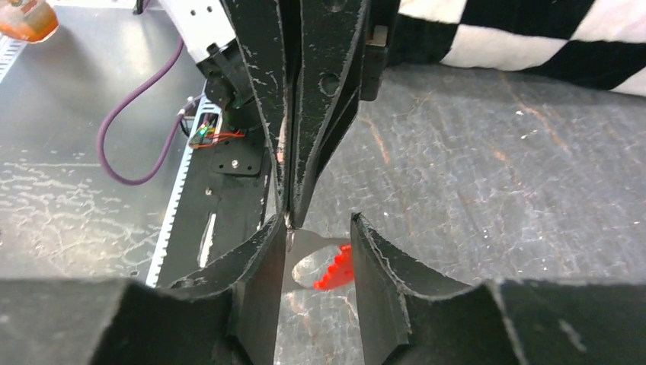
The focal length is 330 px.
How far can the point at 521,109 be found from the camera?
0.524m

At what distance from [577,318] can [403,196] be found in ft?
1.409

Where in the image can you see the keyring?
(335, 271)

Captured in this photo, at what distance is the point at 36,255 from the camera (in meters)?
0.406

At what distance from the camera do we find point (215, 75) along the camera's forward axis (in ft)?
1.239

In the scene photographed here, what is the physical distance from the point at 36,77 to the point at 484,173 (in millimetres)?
729

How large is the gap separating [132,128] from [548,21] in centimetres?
60.0

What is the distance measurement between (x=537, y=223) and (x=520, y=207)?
0.029 meters

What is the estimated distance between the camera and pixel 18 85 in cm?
53.4

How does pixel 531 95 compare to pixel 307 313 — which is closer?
pixel 307 313

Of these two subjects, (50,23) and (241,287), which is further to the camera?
(50,23)

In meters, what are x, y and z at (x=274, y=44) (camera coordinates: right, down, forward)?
(-0.017, -0.051, 0.121)

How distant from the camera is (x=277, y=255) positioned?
0.119 meters

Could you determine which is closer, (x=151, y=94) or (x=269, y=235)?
(x=269, y=235)

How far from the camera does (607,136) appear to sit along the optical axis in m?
0.500

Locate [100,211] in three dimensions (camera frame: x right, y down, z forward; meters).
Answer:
(-0.294, 0.038, 0.434)

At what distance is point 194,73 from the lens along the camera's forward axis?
1.816 ft

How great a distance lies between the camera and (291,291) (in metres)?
0.393
